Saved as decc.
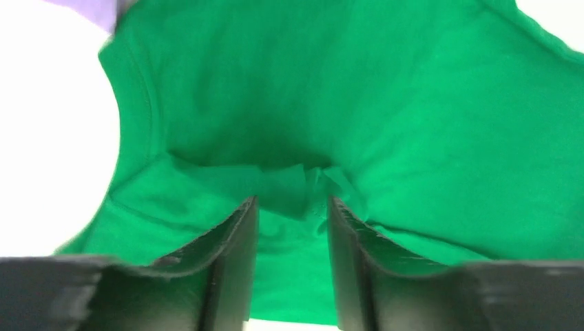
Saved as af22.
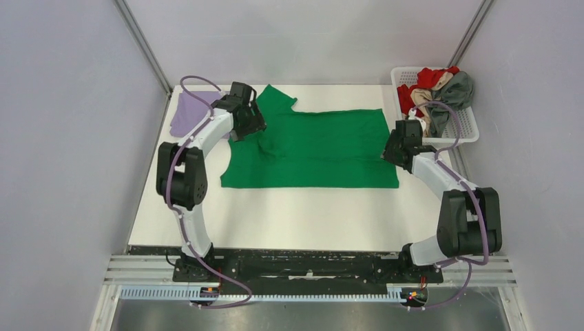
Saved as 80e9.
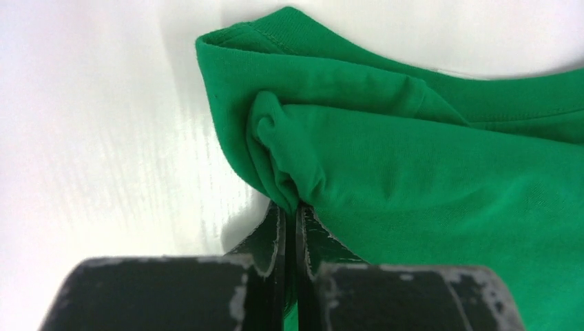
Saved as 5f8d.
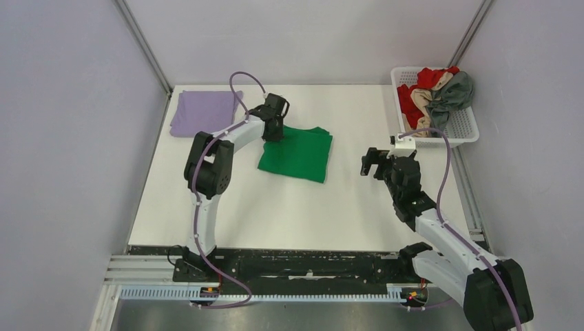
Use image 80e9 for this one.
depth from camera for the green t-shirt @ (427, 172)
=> That's 13.3 centimeters.
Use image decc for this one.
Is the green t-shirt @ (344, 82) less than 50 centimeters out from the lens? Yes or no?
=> Yes
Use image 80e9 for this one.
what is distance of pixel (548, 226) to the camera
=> Approximately 15.3 centimeters.
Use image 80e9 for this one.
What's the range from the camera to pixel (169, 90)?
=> It's 13.8 centimeters away.
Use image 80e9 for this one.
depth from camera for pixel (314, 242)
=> 8.9 centimeters from the camera.
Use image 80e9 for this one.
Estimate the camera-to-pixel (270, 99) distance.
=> Pixel (270, 99) sits about 12.3 centimeters away.
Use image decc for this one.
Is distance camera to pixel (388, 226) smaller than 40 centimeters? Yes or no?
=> Yes
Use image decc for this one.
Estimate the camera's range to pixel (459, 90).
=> Around 25.5 centimeters.
